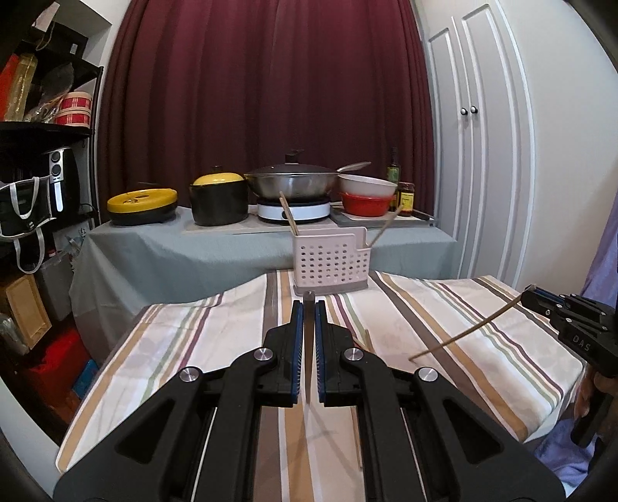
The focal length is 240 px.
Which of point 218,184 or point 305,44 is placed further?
point 305,44

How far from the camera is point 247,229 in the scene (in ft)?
2.438

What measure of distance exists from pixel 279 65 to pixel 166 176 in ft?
2.587

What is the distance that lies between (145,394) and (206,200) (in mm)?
618

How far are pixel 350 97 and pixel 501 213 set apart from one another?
0.902 meters

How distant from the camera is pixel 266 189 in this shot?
714 mm

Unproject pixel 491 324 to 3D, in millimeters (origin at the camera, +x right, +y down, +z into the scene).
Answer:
(404, 165, 390)

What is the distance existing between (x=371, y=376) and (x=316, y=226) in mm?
704

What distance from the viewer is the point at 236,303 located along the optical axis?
53.7 centimetres

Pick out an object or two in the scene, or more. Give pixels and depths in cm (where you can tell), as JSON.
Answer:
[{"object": "striped tablecloth", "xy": [201, 340], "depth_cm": 39.2}, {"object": "white perforated utensil holder", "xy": [330, 263], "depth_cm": 54.7}, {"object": "wooden chopstick", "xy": [308, 296]}]

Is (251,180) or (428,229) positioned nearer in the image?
(251,180)

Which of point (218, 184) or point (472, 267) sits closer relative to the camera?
point (218, 184)

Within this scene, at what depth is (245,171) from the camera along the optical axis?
3.679 ft

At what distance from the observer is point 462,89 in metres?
0.757

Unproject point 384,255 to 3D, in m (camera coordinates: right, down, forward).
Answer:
(0.237, 0.018, 0.717)

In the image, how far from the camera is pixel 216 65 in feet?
2.830

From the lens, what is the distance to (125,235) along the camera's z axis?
23.57 inches

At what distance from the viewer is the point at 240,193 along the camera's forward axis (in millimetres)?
777
